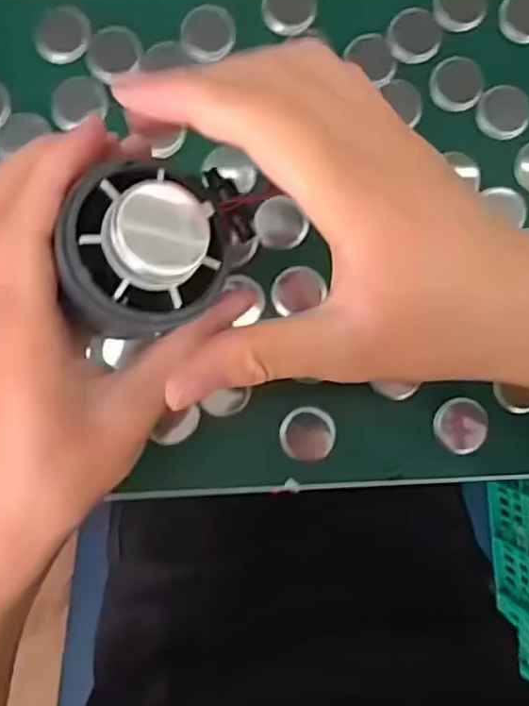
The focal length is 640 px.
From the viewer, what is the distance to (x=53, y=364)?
0.209 m

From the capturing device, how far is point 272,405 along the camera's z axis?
1.210 ft

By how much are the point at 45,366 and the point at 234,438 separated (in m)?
0.175

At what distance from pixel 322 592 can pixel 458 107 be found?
36.5 centimetres

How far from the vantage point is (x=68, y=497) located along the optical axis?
0.229 m

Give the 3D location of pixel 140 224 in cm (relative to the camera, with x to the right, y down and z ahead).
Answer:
(-3.8, -3.9, 19.6)

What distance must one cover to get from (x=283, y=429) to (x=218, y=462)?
4.1cm

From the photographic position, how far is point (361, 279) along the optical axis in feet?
0.637

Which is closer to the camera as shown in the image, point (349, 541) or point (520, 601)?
point (349, 541)

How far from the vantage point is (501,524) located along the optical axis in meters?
1.080

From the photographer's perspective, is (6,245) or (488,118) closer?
(6,245)

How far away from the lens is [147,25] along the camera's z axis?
37.3cm

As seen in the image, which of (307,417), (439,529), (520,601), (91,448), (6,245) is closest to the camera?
(6,245)

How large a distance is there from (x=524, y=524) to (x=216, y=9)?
0.887 metres

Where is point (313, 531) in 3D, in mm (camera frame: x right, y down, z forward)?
(39, 143, 515)

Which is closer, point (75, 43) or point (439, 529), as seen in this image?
point (75, 43)

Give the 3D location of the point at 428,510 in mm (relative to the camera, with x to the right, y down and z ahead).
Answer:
(124, 119, 485)

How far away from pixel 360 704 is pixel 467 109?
421 mm

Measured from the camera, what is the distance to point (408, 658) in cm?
47.7

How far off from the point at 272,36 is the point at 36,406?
0.280 metres

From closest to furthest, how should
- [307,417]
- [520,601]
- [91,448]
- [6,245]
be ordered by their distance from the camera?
[6,245] < [91,448] < [307,417] < [520,601]

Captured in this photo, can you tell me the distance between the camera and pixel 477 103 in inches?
14.88

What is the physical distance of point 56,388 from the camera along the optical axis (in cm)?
21.1
